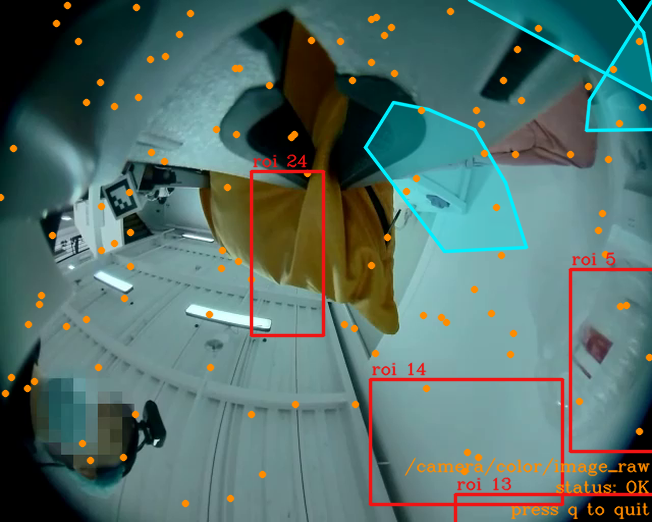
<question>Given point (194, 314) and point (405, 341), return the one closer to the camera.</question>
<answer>point (405, 341)</answer>
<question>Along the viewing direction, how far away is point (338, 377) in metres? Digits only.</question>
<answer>1.67</answer>
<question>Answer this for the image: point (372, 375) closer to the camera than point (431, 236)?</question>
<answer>No</answer>
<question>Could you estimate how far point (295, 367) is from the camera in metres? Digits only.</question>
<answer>1.76</answer>
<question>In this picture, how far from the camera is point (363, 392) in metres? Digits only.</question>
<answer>1.40</answer>
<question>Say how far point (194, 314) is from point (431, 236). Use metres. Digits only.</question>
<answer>2.70</answer>
